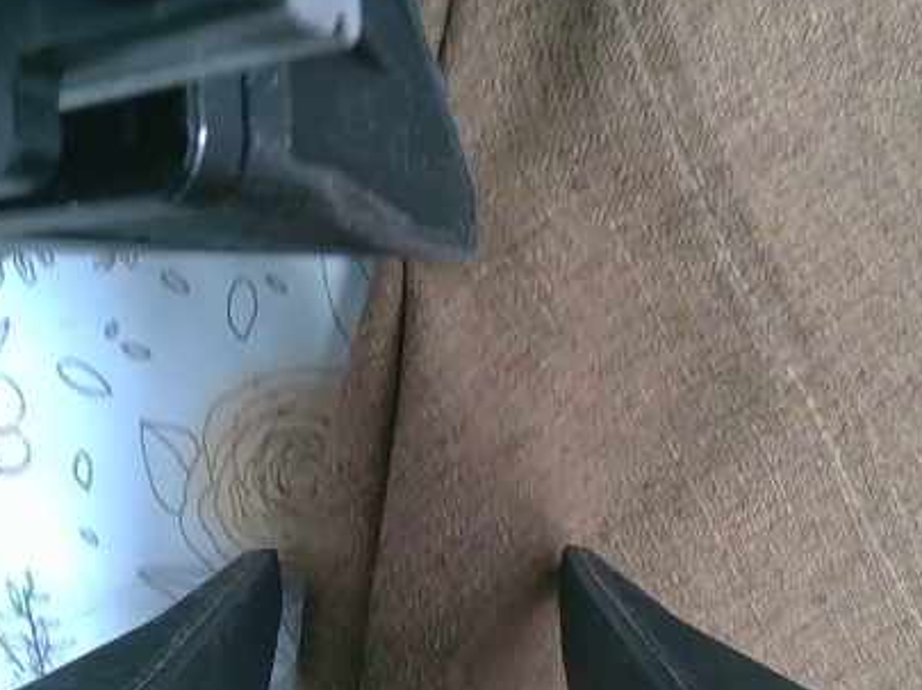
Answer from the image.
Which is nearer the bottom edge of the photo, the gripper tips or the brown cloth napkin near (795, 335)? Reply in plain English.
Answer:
The gripper tips are closer to the bottom edge than the brown cloth napkin near (795, 335).
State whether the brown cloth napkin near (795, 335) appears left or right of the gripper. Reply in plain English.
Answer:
To center on the brown cloth napkin near (795, 335), the arm must translate right.
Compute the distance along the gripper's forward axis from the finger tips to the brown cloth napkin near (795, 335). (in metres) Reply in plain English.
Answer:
Depth-wise, along the approach, the brown cloth napkin near (795, 335) lies in front of the fingers by 0.036m.
